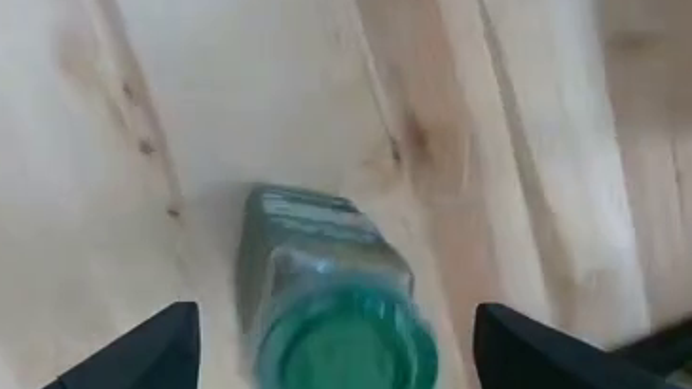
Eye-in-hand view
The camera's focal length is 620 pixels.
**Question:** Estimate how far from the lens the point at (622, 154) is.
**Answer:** The point at (622, 154) sits about 26.7 cm away.

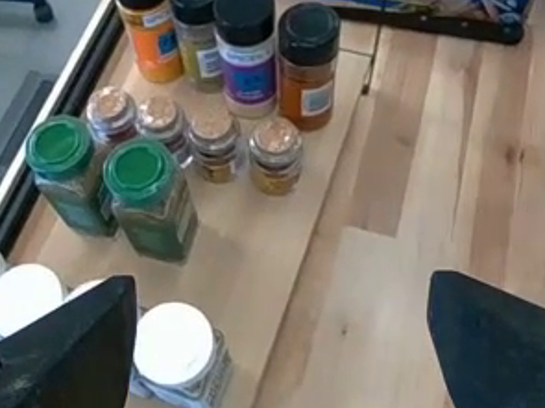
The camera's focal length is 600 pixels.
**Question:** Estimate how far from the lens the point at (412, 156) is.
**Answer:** The point at (412, 156) sits about 54.4 cm away.

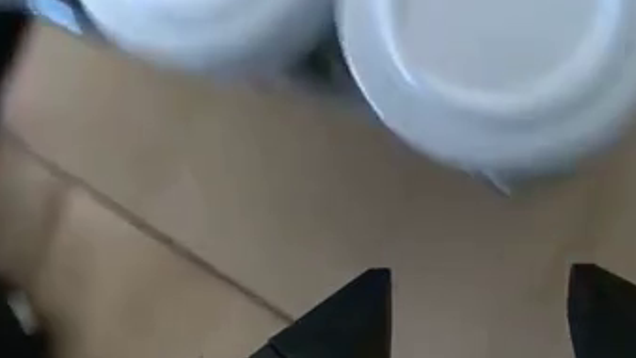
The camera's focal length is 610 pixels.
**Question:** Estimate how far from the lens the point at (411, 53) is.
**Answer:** The point at (411, 53) sits about 7.6 cm away.

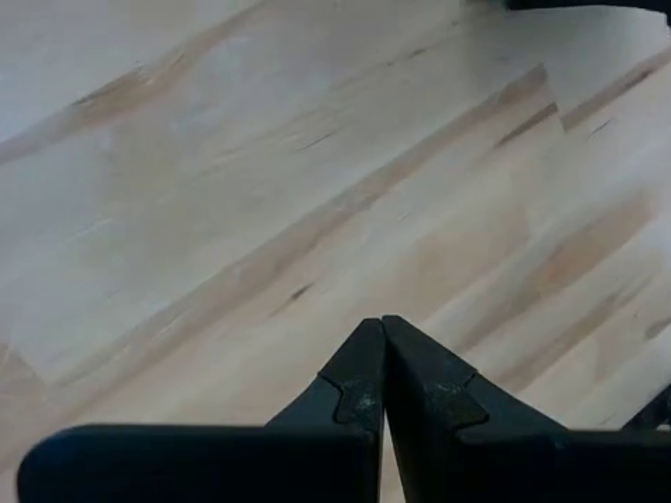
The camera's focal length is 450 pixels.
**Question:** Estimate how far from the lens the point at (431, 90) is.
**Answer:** The point at (431, 90) sits about 21.9 cm away.

